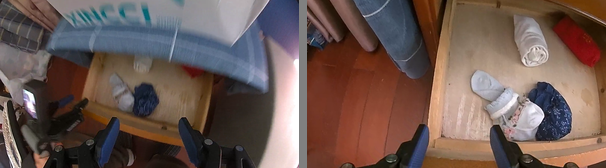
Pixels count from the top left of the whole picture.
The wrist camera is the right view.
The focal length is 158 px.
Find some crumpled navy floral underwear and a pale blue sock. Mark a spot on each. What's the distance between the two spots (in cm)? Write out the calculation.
Crumpled navy floral underwear: at (554, 111), depth ≈ 20.6 cm
Pale blue sock: at (487, 85), depth ≈ 24.9 cm
Offset across the image ≈ 10.6 cm
Depth offset = 24.9 - 20.6 = 4.3 cm
Distance = √(offset across the image² + depth offset²) = √(10.6² + 4.3²) = 11.4 cm
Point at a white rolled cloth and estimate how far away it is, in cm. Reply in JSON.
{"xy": [531, 41], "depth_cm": 22.9}
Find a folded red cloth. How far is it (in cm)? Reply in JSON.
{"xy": [577, 42], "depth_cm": 25.5}
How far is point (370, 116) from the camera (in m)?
0.474
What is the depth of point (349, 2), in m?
0.315
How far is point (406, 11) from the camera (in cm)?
17.7
